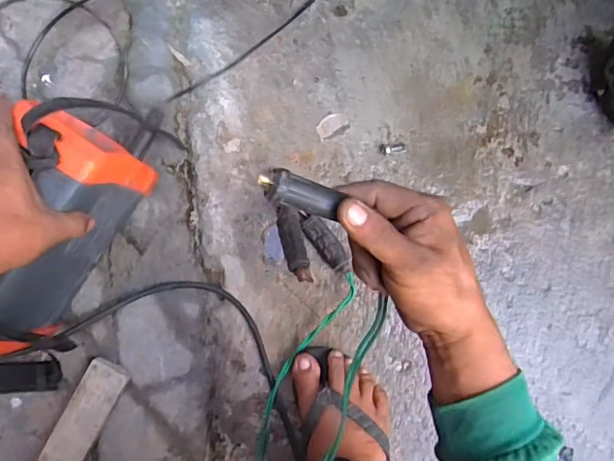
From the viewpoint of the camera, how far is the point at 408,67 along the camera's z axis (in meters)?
0.670

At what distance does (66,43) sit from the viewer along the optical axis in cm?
64.0

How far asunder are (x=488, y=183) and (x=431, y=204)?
0.366 metres

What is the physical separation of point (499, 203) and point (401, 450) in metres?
0.339

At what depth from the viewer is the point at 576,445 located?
64.3 cm

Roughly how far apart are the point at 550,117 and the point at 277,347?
47.4cm

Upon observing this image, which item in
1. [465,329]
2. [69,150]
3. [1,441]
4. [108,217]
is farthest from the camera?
[1,441]

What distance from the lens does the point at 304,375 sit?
60.4 cm

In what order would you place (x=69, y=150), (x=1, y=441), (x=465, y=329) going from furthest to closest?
(x=1, y=441) → (x=69, y=150) → (x=465, y=329)

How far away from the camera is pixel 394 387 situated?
2.075ft

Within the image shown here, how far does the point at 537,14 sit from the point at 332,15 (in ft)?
0.931

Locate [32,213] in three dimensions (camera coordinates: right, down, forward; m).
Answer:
(-0.233, -0.014, 0.425)

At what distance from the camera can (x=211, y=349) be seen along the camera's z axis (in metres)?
0.625

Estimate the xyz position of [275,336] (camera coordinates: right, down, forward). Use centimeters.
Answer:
(-3.9, 13.3, 63.0)

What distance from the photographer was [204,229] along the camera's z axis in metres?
0.636

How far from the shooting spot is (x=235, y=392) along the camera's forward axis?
621 mm

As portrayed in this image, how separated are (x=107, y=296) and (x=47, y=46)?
1.076 feet

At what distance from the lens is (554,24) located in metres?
0.690

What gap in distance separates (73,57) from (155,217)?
233mm

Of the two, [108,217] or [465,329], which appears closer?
[465,329]

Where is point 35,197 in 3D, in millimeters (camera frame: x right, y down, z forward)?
(-241, -29, 444)

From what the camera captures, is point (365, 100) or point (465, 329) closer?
point (465, 329)

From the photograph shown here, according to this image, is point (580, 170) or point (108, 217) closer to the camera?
point (108, 217)
